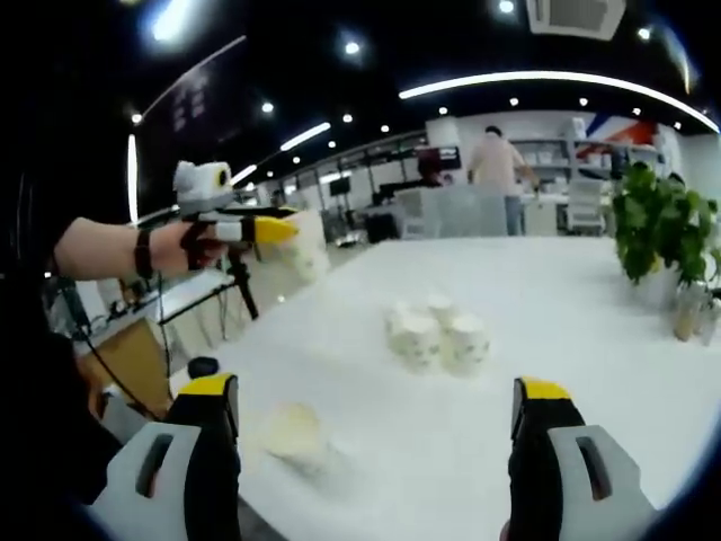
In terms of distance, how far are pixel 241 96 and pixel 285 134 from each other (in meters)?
4.821

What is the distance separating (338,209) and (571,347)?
17.384 ft

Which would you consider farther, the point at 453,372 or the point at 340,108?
the point at 340,108

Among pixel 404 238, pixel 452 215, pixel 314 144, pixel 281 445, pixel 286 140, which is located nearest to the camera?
pixel 281 445

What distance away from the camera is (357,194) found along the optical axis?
5236 millimetres

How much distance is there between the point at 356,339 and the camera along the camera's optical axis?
0.484 m

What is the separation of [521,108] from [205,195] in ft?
17.918

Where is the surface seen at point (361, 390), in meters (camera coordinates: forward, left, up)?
(0.344, 0.018, -0.181)

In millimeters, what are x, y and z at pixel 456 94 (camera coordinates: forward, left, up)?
(3498, -1660, 3559)

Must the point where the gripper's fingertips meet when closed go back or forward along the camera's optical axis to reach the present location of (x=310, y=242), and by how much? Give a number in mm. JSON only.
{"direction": "forward", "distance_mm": 145}

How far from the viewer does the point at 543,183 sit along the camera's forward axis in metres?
3.552

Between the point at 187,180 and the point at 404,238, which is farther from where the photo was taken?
the point at 404,238

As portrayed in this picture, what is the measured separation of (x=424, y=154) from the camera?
2723mm

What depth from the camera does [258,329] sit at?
60.4cm

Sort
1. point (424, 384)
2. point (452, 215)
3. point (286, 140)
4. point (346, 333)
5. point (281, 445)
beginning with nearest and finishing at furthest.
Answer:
1. point (281, 445)
2. point (424, 384)
3. point (346, 333)
4. point (452, 215)
5. point (286, 140)

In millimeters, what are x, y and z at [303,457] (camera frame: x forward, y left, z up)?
(163, 62, -164)

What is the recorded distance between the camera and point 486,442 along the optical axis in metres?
0.207

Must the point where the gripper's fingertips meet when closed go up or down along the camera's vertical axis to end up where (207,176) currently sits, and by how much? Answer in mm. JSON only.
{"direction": "up", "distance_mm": 179}

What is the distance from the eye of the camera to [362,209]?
16.898 feet

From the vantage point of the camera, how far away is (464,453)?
0.665ft

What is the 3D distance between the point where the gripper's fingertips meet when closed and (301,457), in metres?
0.136

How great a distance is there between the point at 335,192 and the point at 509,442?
5049mm

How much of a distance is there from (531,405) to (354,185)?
5.595 m

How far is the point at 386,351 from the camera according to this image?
1.409 feet

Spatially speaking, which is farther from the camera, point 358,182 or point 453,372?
point 358,182

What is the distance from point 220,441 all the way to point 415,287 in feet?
2.118

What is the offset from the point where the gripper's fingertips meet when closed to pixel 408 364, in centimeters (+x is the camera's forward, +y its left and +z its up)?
(25.3, -4.9, -9.6)
